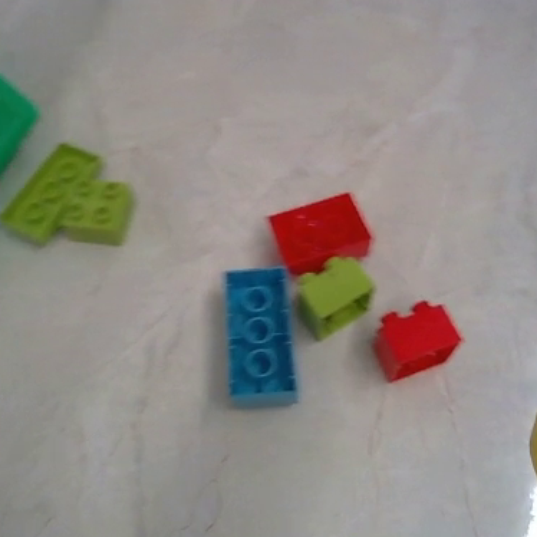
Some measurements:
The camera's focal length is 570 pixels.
(1) Tapping the long blue brick near (x=263, y=338) on its left side as the camera sees it: will that move the long blue brick near (x=263, y=338) away from the short red brick near (x=417, y=341)?
Solution: no
(2) If you edit the photo so the long blue brick near (x=263, y=338) and the short red brick near (x=417, y=341) trade places, would the short red brick near (x=417, y=341) then be on the left or right of the long blue brick near (x=263, y=338)?
Solution: left
(3) To line up the gripper with the short lime green brick near (x=335, y=293), which way, right or left, should the gripper be moved in the camera's view?
Solution: right
